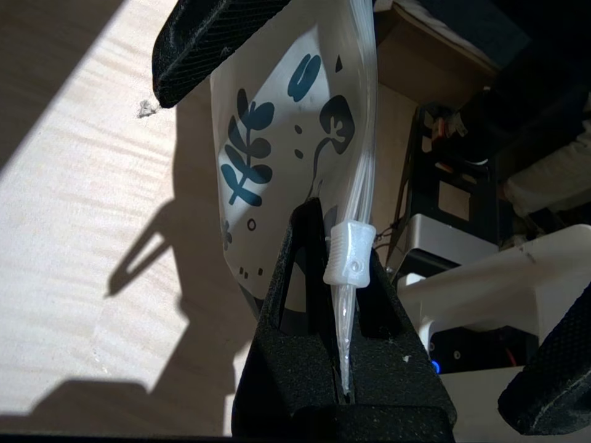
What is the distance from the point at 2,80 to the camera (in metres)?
0.231

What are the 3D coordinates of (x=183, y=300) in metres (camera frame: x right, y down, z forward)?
(-0.065, 0.046, 0.229)

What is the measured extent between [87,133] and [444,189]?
1.600ft

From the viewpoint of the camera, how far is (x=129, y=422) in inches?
7.61

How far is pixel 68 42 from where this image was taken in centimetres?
25.9

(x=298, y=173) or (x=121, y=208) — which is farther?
(x=121, y=208)

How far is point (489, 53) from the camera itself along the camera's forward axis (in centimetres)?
134.4

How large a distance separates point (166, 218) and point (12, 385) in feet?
0.372

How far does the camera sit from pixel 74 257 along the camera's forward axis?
21.2cm

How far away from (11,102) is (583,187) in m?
1.721

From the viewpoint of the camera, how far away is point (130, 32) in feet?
0.929

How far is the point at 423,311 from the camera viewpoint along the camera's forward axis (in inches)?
17.37

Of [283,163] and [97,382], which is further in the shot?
[97,382]

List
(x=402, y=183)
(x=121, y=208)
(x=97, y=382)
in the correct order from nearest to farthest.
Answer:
(x=97, y=382) < (x=121, y=208) < (x=402, y=183)

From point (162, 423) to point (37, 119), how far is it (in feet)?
0.611

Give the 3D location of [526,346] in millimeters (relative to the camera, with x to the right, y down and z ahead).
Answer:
(267, 145, 464)

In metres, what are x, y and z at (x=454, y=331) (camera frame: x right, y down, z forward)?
(0.197, 0.136, 0.496)

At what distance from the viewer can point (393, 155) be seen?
2.067 ft

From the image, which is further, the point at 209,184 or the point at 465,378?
the point at 465,378

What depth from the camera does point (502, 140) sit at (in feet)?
1.827

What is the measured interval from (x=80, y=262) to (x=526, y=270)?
1.067 feet

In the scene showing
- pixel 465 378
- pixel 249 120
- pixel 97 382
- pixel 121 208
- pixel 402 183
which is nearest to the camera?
pixel 249 120

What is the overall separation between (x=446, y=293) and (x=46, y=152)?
14.60 inches
